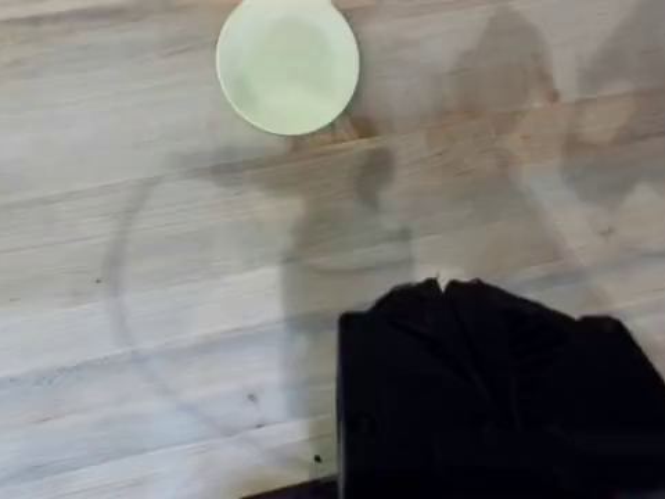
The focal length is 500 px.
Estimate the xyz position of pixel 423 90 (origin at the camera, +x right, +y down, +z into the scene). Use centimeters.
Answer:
(7.7, -13.4, 43.0)

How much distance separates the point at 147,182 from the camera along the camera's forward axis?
1.349 ft

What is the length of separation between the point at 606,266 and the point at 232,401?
35.8 cm

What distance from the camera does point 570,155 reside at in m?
0.449

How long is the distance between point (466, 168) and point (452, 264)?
0.276ft

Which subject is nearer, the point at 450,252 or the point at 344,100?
the point at 344,100

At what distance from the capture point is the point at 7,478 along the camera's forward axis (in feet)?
1.379

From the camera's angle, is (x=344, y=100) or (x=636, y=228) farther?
(x=636, y=228)

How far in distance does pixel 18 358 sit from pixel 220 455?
0.613 feet

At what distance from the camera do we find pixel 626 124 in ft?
1.484

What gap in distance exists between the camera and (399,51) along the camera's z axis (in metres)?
0.424

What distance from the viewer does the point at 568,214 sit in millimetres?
455

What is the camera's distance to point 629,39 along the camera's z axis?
445 mm

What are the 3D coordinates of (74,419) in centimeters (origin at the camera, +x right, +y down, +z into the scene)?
(-21.8, 14.3, 42.2)

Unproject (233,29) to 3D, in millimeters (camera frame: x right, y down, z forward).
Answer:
(-79, -175, 403)

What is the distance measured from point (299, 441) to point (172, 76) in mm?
328

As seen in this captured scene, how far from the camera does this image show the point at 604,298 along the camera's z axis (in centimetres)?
46.7

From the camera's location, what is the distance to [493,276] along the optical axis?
1.484 feet

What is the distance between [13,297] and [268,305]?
0.206 meters

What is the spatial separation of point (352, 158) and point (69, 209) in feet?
0.770

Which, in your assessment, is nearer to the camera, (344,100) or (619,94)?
(344,100)
